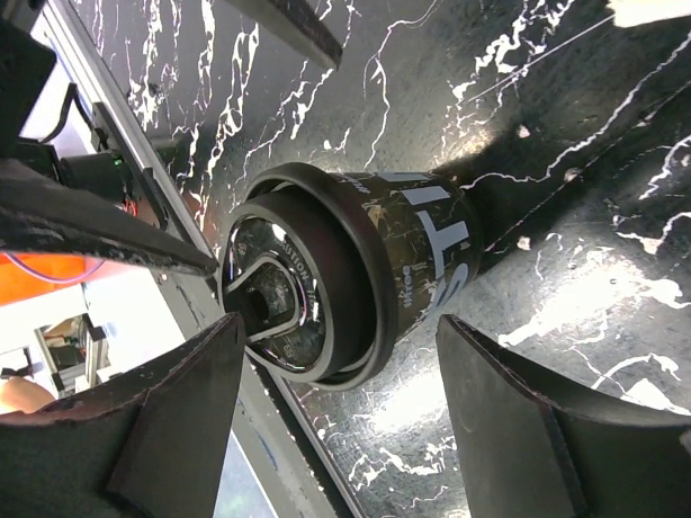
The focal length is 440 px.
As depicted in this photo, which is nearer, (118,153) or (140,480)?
(140,480)

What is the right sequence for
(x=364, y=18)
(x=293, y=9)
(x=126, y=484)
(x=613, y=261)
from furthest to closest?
1. (x=364, y=18)
2. (x=613, y=261)
3. (x=293, y=9)
4. (x=126, y=484)

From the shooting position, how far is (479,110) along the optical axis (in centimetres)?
20.1

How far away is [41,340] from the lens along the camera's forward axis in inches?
86.91

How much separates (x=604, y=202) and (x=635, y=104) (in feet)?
0.120

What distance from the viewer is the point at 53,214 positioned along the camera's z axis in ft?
0.374

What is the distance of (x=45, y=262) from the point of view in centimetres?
75.9

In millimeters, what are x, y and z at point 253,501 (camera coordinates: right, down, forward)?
(-109, 288, 515)

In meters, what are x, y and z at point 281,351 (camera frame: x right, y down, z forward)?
(-0.024, 0.036, 0.169)

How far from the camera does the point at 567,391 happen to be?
0.269ft

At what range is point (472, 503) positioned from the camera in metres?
0.110

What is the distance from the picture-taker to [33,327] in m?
0.916

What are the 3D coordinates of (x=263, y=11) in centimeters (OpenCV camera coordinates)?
(-2.4, -7.2, 12.9)

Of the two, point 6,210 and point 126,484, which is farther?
point 6,210

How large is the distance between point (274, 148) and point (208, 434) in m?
0.245

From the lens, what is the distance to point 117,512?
0.224 ft

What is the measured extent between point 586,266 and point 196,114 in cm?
33.5

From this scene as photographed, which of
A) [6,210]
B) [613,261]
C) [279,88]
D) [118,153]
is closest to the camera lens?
[6,210]

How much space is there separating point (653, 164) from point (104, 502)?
0.188 meters

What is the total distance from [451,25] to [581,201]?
0.320ft

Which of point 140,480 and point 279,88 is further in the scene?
point 279,88

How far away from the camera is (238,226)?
0.550 ft

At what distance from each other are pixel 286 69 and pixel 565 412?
27.5 centimetres
